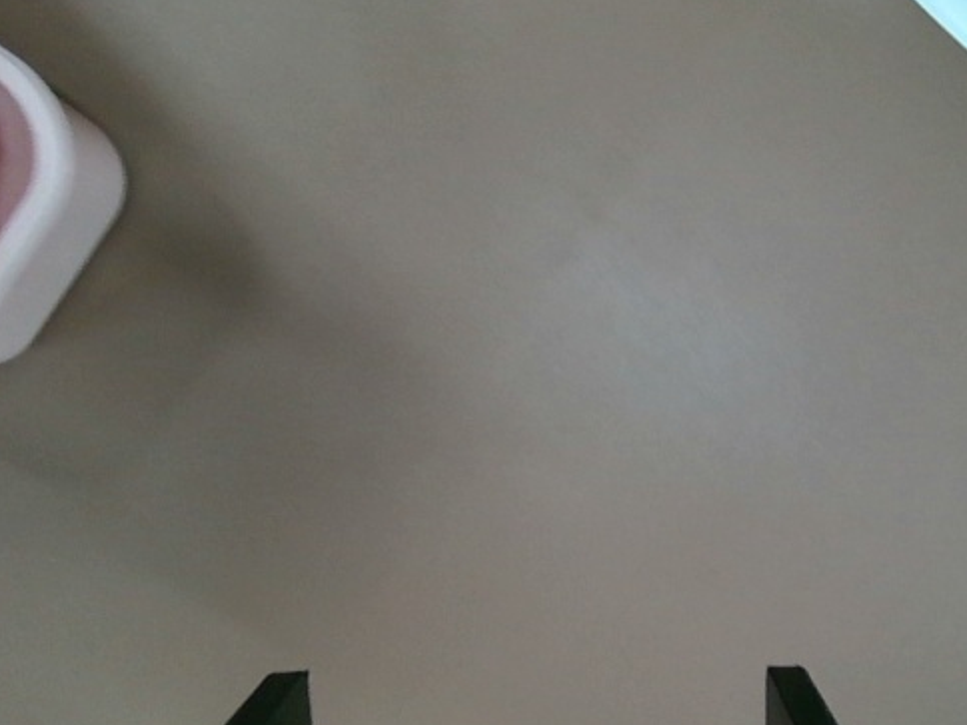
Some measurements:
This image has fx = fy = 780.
<question>Compute the displacement from the fingertips to the box at pixel (36, 218) in the end-effector frame.
(A) 28.3 centimetres to the left, 12.9 centimetres down, 26.6 centimetres forward
(B) 28.3 centimetres to the right, 12.9 centimetres down, 26.6 centimetres forward
(C) 28.3 centimetres to the right, 12.9 centimetres up, 26.6 centimetres forward
(D) 28.3 centimetres to the left, 12.9 centimetres up, 26.6 centimetres forward</question>
<answer>(D)</answer>
